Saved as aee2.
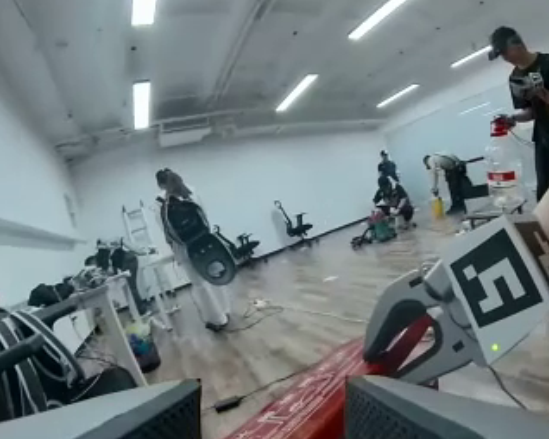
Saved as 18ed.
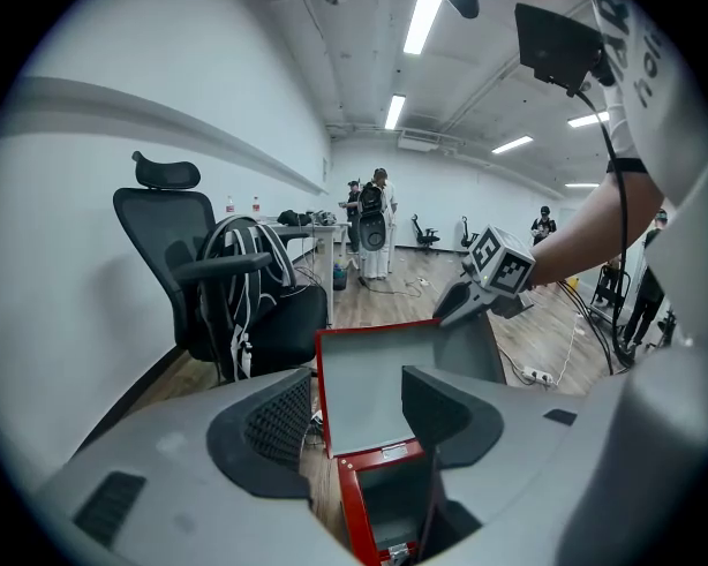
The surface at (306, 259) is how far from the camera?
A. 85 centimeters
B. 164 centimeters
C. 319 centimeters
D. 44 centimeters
C.
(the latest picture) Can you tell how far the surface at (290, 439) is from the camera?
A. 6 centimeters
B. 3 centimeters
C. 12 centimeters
A.
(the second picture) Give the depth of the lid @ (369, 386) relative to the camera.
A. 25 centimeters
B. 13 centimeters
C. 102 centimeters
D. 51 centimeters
A.
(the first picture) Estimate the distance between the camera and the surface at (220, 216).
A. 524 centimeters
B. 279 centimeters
A.
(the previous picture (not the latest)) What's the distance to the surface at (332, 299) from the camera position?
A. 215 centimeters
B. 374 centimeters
A.
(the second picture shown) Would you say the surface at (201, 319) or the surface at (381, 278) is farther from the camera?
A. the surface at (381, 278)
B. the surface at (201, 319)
A.
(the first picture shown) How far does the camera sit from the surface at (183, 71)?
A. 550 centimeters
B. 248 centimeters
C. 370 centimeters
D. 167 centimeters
C.
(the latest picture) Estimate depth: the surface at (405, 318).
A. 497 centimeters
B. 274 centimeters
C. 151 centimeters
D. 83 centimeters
C.
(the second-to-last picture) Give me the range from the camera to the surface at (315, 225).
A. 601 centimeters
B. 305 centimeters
A.
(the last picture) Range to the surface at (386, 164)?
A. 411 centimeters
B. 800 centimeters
A.
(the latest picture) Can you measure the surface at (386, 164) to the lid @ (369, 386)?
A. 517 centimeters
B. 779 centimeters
A.
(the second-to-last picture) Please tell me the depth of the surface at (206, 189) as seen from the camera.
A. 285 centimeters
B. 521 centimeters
B.
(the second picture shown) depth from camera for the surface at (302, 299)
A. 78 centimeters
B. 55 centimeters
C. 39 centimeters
A.
